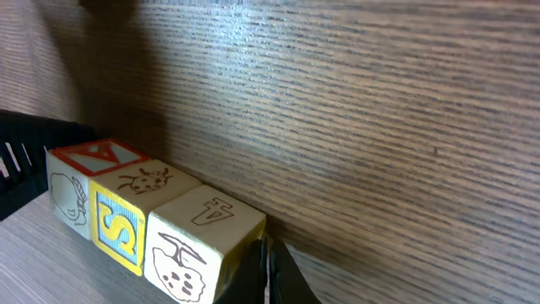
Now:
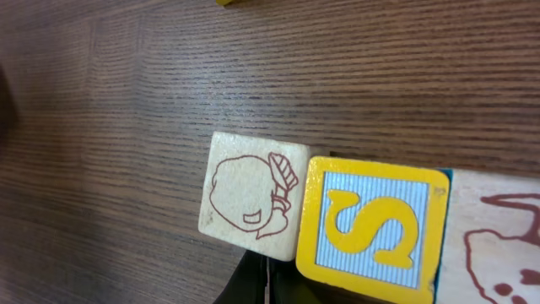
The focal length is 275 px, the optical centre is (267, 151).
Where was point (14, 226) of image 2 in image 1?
out of view
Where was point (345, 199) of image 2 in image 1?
[106, 210]
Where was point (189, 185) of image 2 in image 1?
hidden
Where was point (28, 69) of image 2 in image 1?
out of view
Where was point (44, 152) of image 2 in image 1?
out of view
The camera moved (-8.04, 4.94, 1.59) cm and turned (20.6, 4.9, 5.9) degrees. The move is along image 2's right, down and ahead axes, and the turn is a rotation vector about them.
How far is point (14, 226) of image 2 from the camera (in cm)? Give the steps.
Match in image 1: out of view, so can't triangulate
Depth by eye ≈ 17.1 cm
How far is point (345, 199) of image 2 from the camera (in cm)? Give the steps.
Match in image 1: (106, 210)
Lens distortion: small
Without the rotation = (106, 210) rotated by (-20.6, -4.9, -5.9) degrees = (53, 359)
Disparity in x = 53 − 345 = -292 px
Pixels from centre = 53 − 267 = -214 px
Depth = (focal length × move right − pixels from centre × move ahead) / disparity = (275 × (-8.04) − (-214) × 1.59) / (-292) = (-2211 − (-340.26)) / (-292) = -1870.74 / (-292) = 6.4 cm
